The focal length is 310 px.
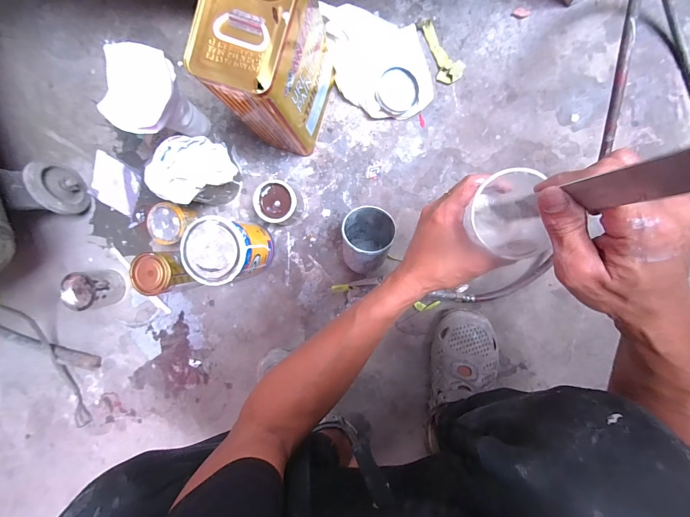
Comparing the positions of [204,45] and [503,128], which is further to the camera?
[503,128]

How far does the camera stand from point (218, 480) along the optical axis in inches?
9.12

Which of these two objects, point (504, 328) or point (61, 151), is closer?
point (504, 328)

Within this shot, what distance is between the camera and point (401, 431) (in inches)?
23.28

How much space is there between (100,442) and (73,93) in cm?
76.2

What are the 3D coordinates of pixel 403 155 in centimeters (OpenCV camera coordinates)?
(10.8, -19.1, 56.8)

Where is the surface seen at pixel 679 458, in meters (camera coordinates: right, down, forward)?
(0.188, 0.112, 0.173)

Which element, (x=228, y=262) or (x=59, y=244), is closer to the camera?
(x=228, y=262)

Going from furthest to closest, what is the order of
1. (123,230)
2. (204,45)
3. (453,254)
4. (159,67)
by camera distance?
(123,230), (159,67), (204,45), (453,254)

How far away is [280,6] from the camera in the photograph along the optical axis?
336 mm

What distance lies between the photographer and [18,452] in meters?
0.712

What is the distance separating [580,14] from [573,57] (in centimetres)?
7.5

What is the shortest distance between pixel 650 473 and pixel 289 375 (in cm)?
26.0

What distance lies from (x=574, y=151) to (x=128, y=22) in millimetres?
897

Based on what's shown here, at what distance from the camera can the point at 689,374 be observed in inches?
8.58

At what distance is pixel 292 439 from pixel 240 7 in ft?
1.514

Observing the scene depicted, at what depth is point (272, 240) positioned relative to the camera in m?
0.604

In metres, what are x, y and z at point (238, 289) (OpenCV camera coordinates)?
(-0.215, 0.062, 0.620)

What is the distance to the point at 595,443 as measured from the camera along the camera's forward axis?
0.604ft

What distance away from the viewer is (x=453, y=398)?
49.3cm

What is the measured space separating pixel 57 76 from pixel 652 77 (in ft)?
3.703

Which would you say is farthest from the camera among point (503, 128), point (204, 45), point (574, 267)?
point (503, 128)

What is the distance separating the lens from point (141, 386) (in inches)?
25.94
